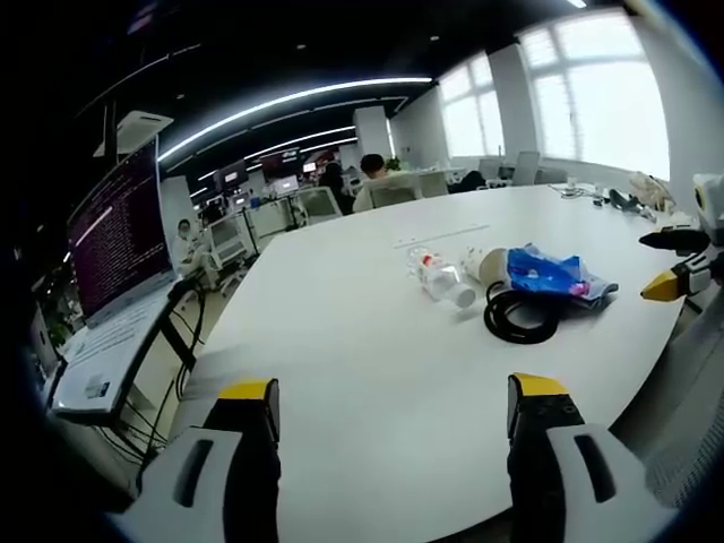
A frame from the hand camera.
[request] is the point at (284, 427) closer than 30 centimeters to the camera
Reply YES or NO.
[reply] YES.
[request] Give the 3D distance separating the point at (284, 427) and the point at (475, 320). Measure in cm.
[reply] Looks like 27.8 centimeters.
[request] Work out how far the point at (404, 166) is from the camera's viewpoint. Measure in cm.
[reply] 378.5 centimeters or so.
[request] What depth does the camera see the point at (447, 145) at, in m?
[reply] The depth is 4.202 meters.
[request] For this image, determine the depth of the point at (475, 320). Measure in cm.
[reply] About 31.4 centimeters.
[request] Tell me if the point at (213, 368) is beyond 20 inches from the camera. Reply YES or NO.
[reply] NO.
